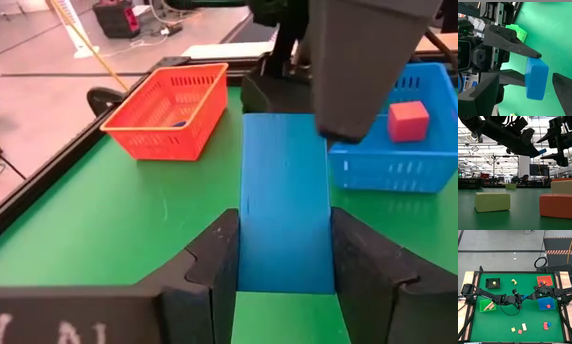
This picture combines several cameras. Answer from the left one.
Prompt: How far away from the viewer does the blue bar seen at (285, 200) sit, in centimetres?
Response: The distance between the lens and the blue bar seen at (285, 200) is 9.9cm.

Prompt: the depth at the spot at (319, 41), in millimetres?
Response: The depth of the spot at (319, 41) is 78mm.

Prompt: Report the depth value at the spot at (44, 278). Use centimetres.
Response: The camera sees the spot at (44, 278) at a depth of 29.4cm.

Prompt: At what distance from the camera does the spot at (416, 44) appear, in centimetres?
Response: The spot at (416, 44) sits 7.5cm from the camera.

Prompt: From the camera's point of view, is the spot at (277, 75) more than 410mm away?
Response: No.

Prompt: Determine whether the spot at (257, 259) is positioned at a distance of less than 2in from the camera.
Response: No.

